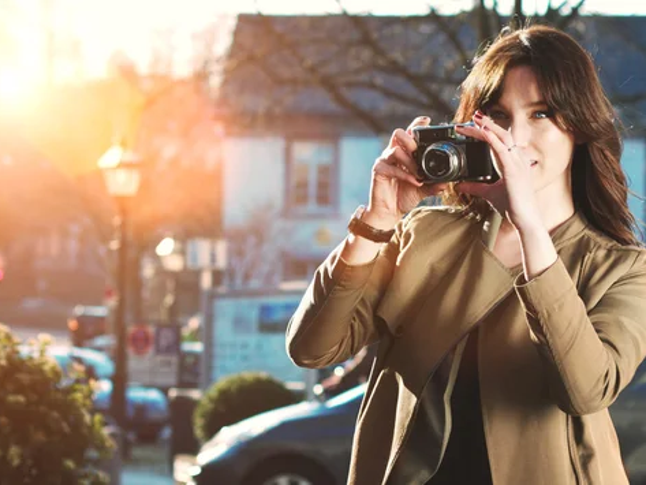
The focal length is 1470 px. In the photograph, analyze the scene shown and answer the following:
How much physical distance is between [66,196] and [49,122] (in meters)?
2.82

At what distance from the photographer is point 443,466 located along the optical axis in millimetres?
2603

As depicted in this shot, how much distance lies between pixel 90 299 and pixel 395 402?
68.9 m

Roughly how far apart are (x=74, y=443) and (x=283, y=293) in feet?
46.3

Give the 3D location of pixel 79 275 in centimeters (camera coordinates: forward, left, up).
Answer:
(7167, 1189, -160)

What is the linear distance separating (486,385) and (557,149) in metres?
0.47

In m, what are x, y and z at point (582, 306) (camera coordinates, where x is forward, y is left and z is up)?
(2.48, -0.44, -0.11)

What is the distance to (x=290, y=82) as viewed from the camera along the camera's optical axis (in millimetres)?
15560

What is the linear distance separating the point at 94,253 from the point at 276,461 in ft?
135

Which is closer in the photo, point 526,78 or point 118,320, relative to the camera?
point 526,78

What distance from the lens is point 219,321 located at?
2055cm

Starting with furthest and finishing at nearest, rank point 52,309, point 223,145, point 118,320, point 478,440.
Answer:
1. point 52,309
2. point 223,145
3. point 118,320
4. point 478,440

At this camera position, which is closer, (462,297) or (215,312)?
(462,297)

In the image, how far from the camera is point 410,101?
14.1 m

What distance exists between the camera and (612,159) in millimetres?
2832

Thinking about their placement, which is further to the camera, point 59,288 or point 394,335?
point 59,288

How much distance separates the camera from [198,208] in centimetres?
4894

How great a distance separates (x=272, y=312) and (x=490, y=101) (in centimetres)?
1797

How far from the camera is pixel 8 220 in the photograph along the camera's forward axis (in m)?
48.4

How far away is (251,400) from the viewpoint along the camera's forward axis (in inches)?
569

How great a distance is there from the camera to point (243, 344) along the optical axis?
67.5ft

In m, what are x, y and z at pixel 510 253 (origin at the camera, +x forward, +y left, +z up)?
(2.73, -0.35, -0.02)

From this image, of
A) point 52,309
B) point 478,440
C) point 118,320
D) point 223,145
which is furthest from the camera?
point 52,309
